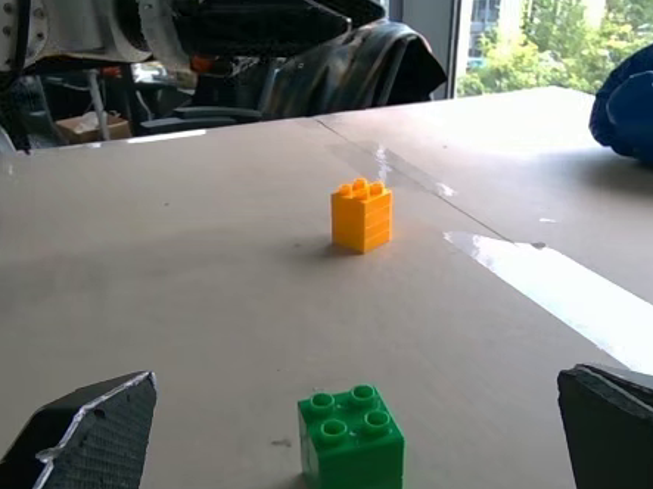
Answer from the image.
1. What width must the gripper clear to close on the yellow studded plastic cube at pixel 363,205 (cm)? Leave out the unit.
4.2
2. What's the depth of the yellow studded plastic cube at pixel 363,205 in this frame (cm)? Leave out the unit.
39.0
